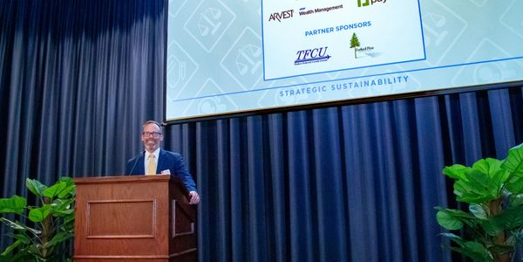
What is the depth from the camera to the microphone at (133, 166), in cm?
275.7
